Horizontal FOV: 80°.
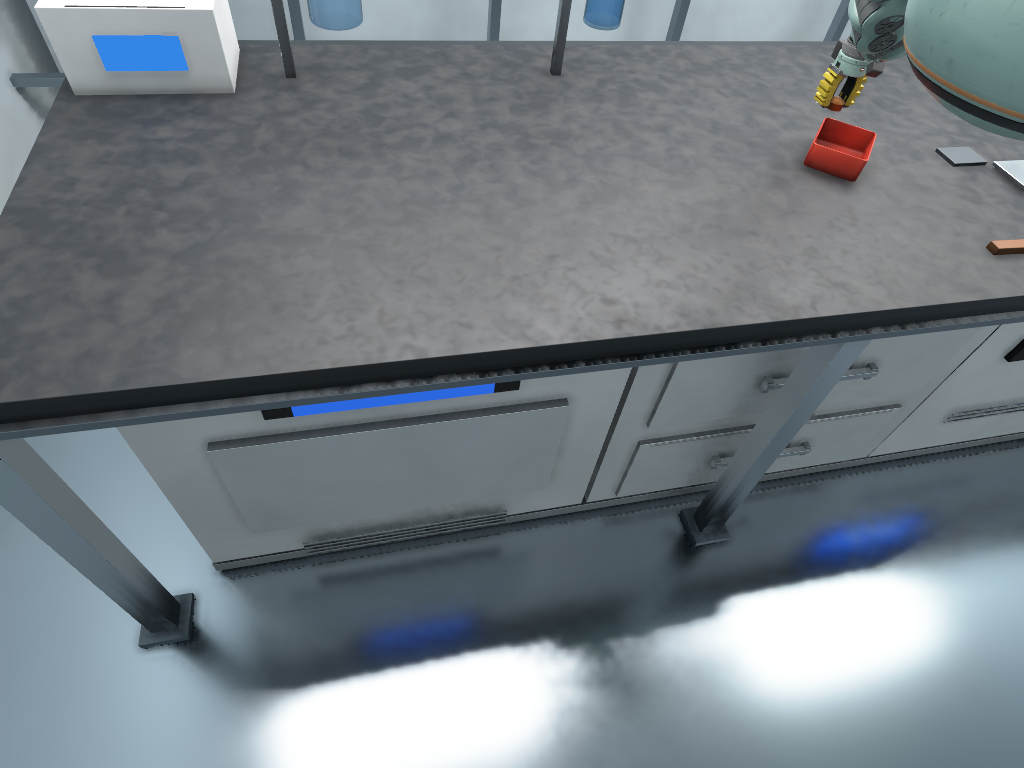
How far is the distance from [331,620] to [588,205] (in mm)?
1173

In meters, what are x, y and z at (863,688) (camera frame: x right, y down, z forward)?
(0.893, 0.774, 1.551)

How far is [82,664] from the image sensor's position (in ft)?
4.677

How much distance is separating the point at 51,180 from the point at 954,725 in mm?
2324

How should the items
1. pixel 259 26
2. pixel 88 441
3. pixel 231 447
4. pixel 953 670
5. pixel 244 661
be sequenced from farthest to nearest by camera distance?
pixel 259 26
pixel 88 441
pixel 953 670
pixel 244 661
pixel 231 447

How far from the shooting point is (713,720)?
147.3 cm

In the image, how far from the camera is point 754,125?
1.492 meters

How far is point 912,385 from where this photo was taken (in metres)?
1.594

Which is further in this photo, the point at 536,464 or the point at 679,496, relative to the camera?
the point at 679,496

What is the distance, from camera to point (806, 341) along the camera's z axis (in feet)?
3.582

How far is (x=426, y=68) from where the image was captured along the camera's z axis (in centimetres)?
152.3

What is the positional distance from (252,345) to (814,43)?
188.8 centimetres

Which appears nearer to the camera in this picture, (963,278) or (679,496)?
(963,278)

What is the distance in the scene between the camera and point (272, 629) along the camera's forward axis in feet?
4.960

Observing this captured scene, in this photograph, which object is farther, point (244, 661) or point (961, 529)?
point (961, 529)

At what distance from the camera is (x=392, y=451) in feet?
4.231

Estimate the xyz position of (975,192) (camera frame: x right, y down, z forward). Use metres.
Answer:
(1.052, -0.435, 1.386)

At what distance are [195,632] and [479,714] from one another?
719 mm

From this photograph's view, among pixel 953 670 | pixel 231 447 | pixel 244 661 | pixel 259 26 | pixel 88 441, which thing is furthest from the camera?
pixel 259 26

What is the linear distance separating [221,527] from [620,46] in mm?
1639

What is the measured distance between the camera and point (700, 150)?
1392 mm

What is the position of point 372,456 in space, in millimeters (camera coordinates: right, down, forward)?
(-294, 153, 1288)

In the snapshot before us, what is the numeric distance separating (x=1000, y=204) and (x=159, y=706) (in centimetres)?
220.4
